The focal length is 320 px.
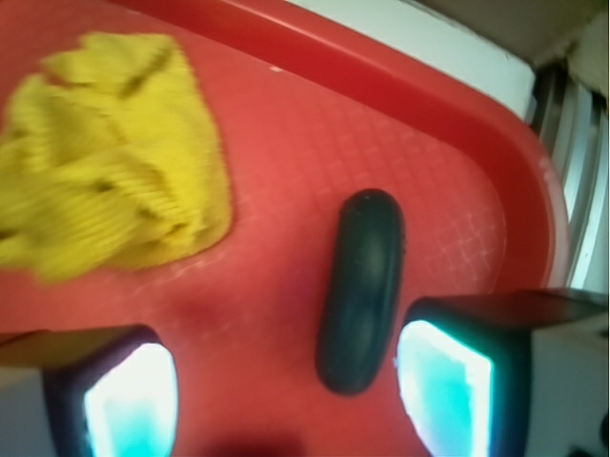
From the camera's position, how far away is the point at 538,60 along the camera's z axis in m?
0.139

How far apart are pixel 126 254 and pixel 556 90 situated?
0.654ft

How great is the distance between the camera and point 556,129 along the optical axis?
13.3cm

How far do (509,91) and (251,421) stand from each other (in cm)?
18.4

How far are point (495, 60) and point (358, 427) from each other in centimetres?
17.5

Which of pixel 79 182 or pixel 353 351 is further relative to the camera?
pixel 353 351

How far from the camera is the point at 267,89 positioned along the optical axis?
122 mm

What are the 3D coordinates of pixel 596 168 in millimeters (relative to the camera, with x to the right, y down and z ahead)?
(137, -29, 126)

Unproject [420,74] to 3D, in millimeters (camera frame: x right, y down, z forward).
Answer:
(48, -58, 112)

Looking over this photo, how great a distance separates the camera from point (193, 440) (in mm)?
113

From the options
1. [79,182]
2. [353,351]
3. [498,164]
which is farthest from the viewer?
[498,164]

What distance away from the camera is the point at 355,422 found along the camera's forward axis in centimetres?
12.0

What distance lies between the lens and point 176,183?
0.092 metres

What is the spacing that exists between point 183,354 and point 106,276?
0.132 ft

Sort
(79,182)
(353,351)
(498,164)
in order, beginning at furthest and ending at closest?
(498,164)
(353,351)
(79,182)

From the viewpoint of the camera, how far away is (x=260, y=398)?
0.382 feet

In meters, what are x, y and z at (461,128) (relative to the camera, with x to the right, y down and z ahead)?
(0.068, -0.042, 0.121)

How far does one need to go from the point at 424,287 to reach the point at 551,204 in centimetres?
5.9

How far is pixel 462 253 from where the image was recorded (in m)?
0.128

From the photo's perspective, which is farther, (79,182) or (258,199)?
(258,199)

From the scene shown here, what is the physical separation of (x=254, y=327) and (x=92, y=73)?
10.7 centimetres

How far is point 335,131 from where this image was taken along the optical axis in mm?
125
